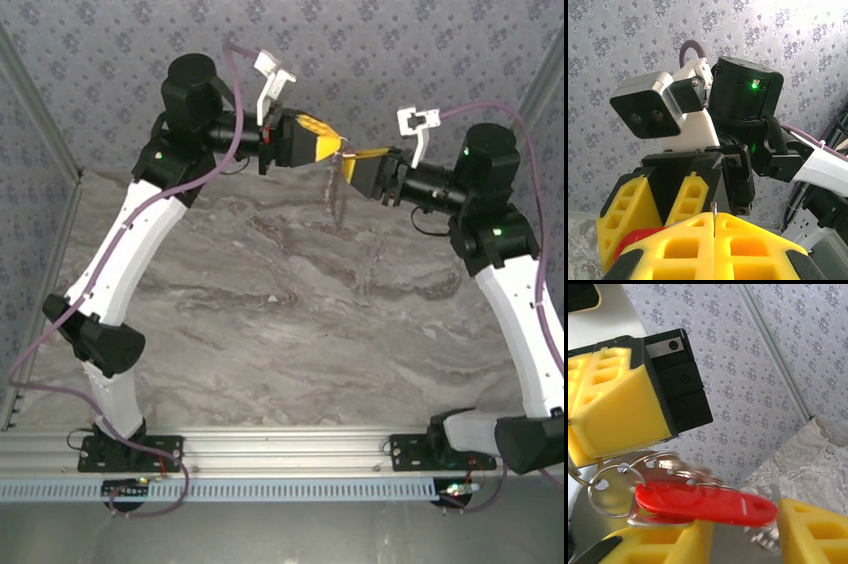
To point right at the keys at pixel (706,502), I need to shift 1 cm left and 2 cm up.
